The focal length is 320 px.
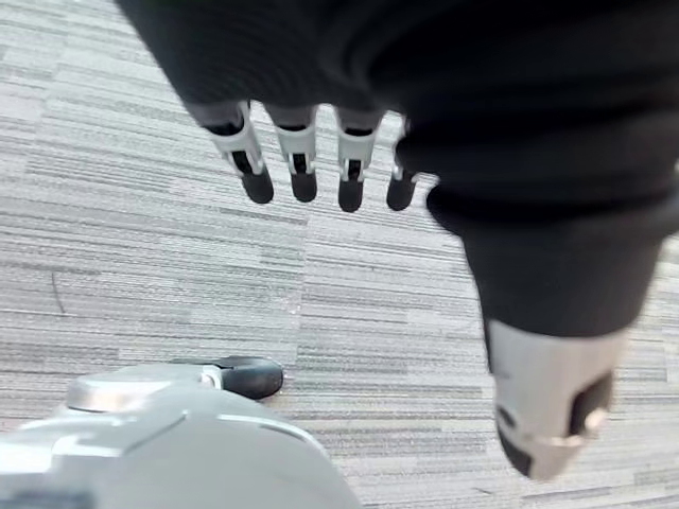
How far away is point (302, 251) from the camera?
0.62 meters

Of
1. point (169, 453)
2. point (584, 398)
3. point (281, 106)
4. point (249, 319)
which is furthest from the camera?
point (249, 319)

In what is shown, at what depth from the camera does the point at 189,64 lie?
0.06 m

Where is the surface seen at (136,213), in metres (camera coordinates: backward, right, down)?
(-0.571, -0.376, -0.091)

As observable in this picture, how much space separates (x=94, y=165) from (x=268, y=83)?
68.8 cm

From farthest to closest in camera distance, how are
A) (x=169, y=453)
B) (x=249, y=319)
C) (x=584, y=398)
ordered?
(x=249, y=319), (x=169, y=453), (x=584, y=398)

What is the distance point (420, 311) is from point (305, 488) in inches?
19.49

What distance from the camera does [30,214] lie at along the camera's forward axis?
536 millimetres

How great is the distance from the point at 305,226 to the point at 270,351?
247 millimetres

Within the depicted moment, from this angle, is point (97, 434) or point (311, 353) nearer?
point (97, 434)

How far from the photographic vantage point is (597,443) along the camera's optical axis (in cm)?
69.5

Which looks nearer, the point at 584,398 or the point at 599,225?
the point at 599,225

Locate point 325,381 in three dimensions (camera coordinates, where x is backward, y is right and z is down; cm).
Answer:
(-58.4, -4.0, 21.3)

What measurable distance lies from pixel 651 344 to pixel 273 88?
1.08 meters

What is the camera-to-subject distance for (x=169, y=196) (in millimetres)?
592

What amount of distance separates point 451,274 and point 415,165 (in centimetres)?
66.4

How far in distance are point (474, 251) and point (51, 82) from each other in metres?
0.86

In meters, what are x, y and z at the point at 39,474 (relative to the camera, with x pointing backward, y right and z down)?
(-0.132, -0.129, 0.088)

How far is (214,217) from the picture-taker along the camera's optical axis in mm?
600

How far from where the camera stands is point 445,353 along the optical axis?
2.127 ft

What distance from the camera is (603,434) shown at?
2.305 feet

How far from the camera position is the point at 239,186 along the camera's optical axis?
63.0 cm

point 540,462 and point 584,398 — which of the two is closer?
point 584,398
